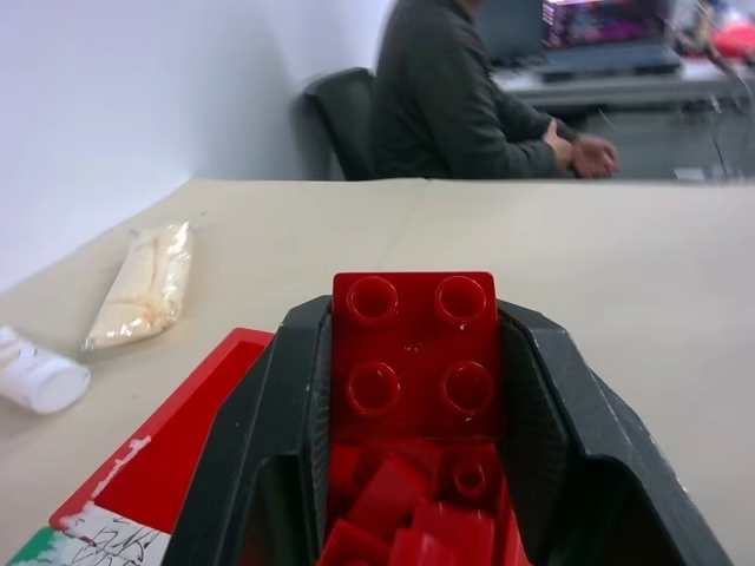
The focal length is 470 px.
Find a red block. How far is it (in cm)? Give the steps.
Location: (415, 374)
Edges: (416, 274), (417, 437)
Size in pixels = sqrt((417 - 416)**2 + (437 - 274)**2) = 163 px
Actual size ~ 3.0 cm
Distance from the camera = focal length * actual size / size in pixels = 470 * 3.0 / 163 = 8.7 cm
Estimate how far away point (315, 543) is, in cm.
6.8
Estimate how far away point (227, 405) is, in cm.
6.5
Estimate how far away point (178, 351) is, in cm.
38.3
